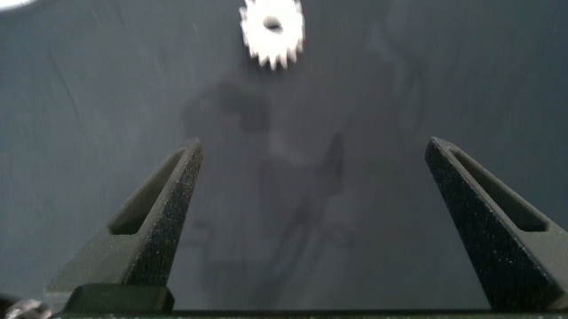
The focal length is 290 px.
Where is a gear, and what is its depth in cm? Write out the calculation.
Position in the image: (271, 17)
Endpoints: (243, 35), (304, 35)
Apparent size = 304 − 243 = 61 px
Physical size ≈ 4.3 cm
Depth = focal length × physical size / apparent size = 290 × 4.3 / 61 = 20.4 cm
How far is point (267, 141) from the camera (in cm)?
22.7
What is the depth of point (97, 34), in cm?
19.1
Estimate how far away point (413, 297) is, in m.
0.285
